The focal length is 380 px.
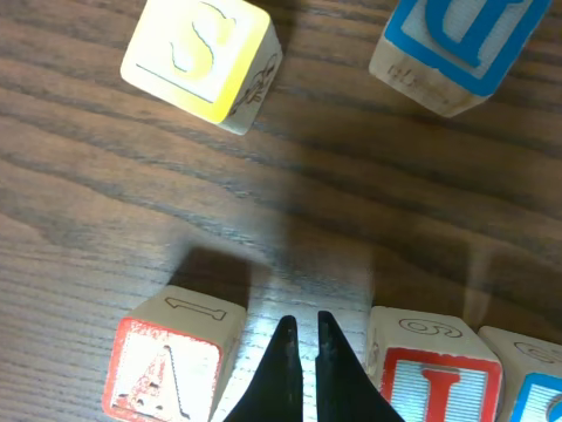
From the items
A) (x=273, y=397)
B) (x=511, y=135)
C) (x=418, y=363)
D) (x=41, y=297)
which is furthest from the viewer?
(x=41, y=297)

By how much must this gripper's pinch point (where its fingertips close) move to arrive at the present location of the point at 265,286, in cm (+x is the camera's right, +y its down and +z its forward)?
(-0.9, -0.9, 3.3)

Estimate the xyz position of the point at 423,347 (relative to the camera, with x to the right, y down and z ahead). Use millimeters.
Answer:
(36, 35, 95)

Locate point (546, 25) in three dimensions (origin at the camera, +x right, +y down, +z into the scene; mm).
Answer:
(81, -57, 111)

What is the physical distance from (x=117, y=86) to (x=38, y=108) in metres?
0.029

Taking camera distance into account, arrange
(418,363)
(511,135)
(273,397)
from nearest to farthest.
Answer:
(273,397), (418,363), (511,135)

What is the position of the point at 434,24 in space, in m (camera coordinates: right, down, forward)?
(0.036, -0.044, 0.086)

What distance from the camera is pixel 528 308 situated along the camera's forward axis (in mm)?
118

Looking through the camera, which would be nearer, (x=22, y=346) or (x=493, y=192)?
(x=493, y=192)

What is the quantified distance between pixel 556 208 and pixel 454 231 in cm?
3.2

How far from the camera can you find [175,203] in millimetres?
129

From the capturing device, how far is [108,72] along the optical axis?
0.127 metres

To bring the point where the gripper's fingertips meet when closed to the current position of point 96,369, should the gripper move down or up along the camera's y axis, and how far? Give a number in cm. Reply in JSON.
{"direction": "down", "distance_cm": 2.2}

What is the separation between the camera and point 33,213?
0.135 metres

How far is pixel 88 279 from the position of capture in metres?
0.134

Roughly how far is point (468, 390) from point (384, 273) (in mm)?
41

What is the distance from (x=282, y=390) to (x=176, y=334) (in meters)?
0.047

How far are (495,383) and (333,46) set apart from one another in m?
0.105

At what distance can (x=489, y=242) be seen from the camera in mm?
118

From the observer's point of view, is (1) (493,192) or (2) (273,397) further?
(1) (493,192)

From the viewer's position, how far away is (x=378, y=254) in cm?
12.2

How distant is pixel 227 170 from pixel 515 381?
101 millimetres

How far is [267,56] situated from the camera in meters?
0.104

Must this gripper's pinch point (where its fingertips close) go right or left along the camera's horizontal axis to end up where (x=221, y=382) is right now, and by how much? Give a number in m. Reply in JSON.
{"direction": "left", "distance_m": 0.021}

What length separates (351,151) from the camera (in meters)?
0.121

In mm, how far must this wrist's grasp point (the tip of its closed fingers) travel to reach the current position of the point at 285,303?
33
